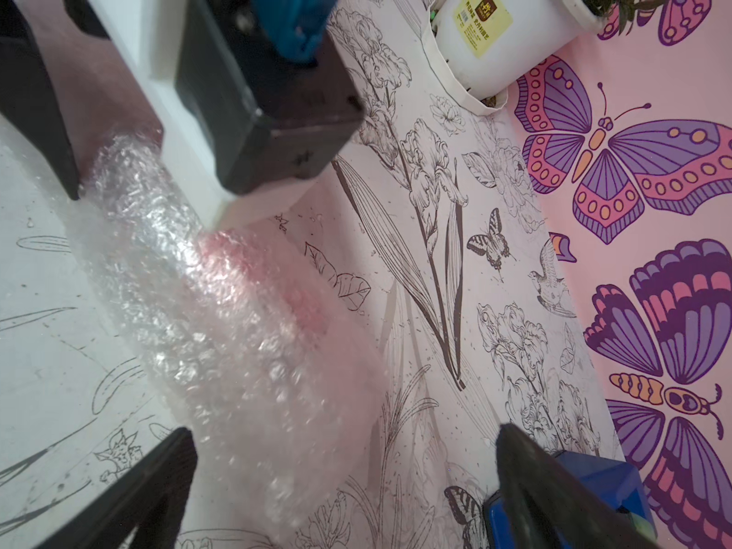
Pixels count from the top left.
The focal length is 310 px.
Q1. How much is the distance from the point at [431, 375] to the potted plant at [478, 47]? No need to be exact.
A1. Close to 37cm.

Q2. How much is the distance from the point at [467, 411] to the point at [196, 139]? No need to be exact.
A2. Close to 30cm.

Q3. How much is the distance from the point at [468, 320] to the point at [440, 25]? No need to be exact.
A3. Close to 35cm.

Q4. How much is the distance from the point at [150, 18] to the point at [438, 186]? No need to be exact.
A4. Close to 33cm.

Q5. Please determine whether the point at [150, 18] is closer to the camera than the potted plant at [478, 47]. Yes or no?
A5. yes

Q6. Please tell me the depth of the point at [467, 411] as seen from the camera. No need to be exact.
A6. The camera is 30cm from the point at [467, 411].

